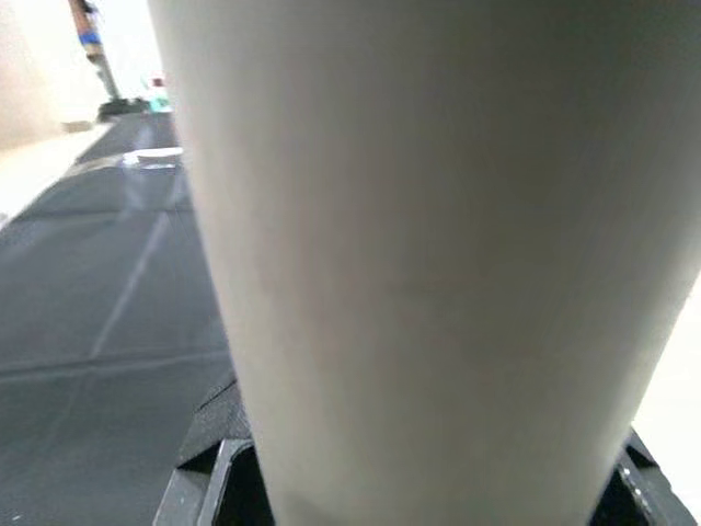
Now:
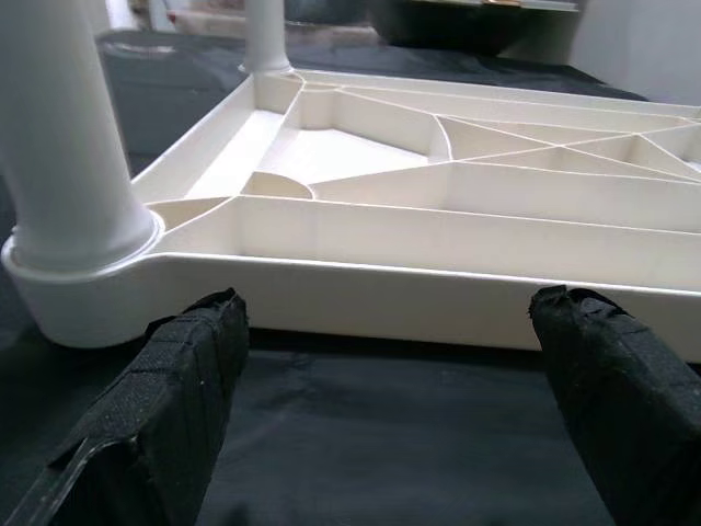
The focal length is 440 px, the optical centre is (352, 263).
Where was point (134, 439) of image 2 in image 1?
on the gripper
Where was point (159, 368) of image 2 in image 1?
on the gripper
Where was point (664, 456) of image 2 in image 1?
on the gripper
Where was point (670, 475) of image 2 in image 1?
on the gripper
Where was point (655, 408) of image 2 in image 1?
on the gripper
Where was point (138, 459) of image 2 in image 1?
on the gripper
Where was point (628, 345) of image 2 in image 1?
on the gripper
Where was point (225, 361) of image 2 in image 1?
on the gripper
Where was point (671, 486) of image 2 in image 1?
on the gripper
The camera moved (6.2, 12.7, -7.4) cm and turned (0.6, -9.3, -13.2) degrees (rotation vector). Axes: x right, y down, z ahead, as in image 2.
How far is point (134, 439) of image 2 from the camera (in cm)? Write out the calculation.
Match in image 1: it moves with the camera, so can't triangulate
Estimated depth ≈ 5.7 cm
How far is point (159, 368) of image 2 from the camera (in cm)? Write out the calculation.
Match in image 1: it moves with the camera, so can't triangulate
Estimated depth ≈ 6.9 cm
